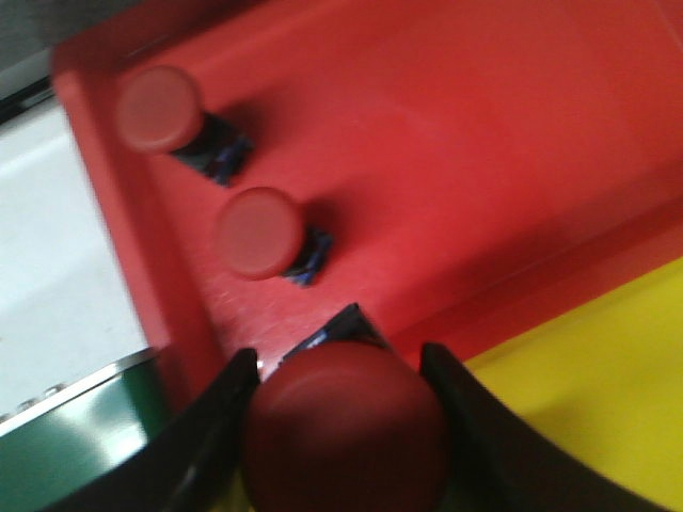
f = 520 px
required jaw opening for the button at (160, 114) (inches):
1.5
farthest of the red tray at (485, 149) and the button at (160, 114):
red tray
